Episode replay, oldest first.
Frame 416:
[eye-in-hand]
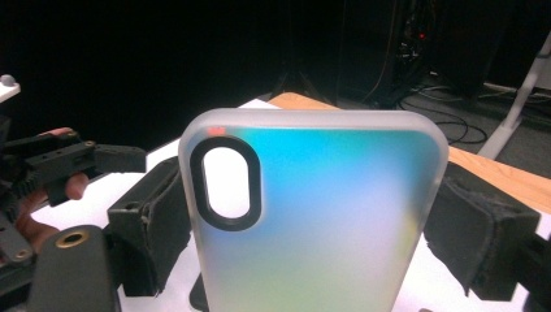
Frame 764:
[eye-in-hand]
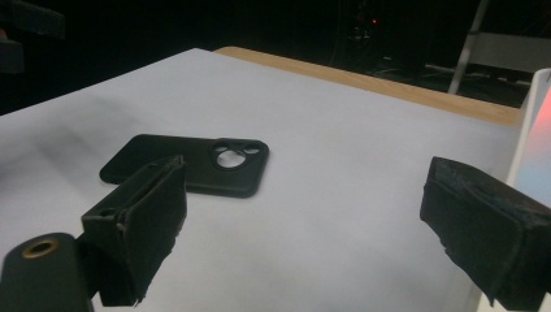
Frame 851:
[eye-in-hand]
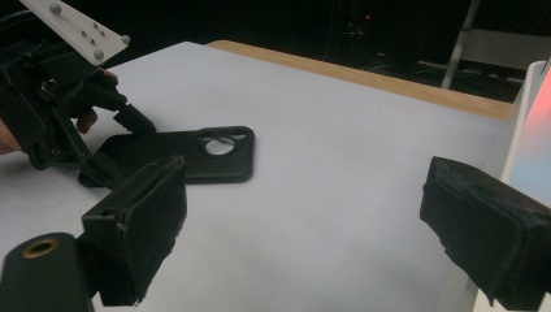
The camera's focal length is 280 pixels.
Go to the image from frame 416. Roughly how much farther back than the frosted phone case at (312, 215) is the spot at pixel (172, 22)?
About 95.7 cm
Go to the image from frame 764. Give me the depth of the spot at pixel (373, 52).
About 192.7 cm
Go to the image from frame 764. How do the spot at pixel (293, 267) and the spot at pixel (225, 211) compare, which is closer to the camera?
The spot at pixel (293, 267)
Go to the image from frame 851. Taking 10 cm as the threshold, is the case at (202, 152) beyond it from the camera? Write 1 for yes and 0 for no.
1
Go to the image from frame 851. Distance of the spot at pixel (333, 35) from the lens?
About 146.8 cm
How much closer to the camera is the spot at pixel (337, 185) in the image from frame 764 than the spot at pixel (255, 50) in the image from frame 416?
114.1 cm
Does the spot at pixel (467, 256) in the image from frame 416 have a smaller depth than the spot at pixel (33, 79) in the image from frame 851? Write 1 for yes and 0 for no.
1
